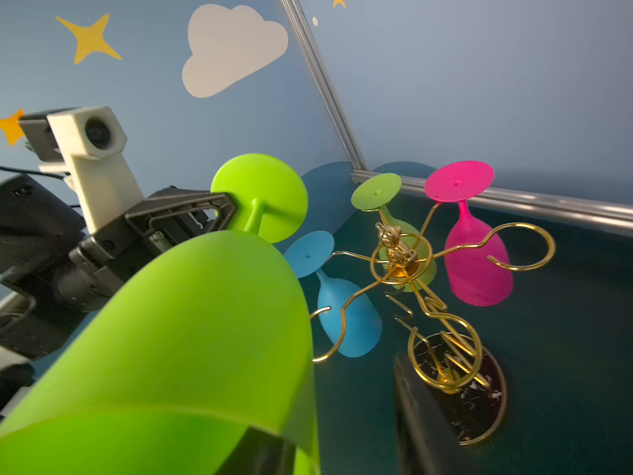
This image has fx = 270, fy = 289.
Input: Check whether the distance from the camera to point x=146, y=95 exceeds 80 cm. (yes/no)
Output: No
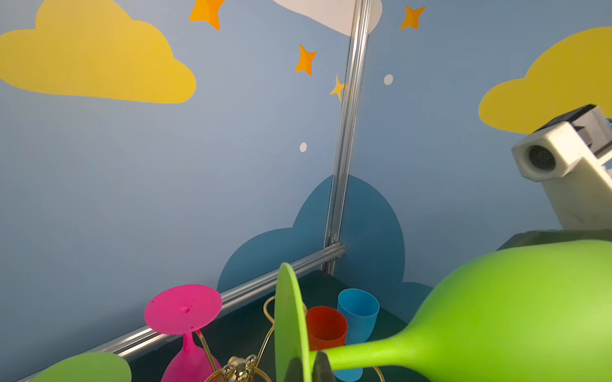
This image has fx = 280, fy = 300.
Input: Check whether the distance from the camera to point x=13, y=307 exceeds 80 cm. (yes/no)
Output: No
